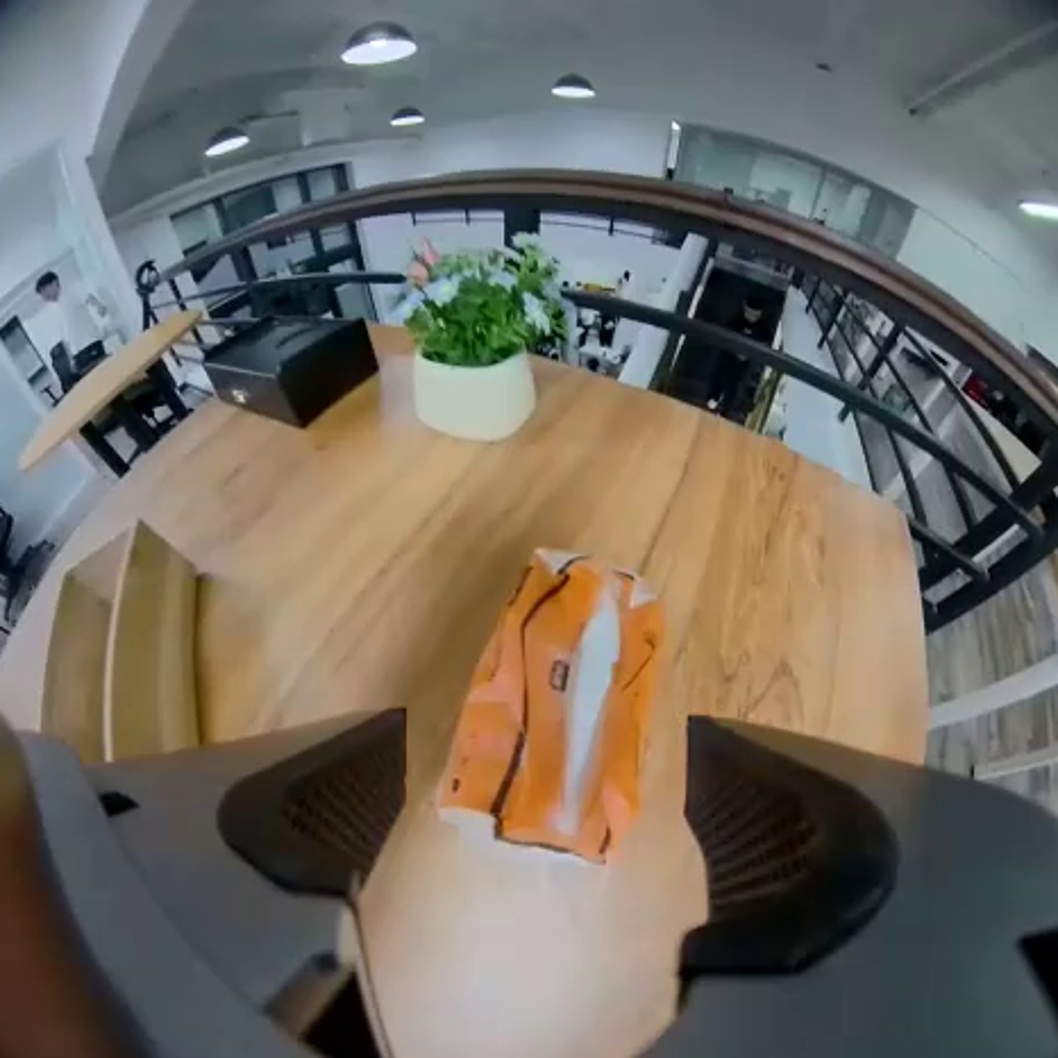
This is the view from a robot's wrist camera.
**Question:** gripper aperture needed for the orange packet (meters)?
**Answer:** 0.092

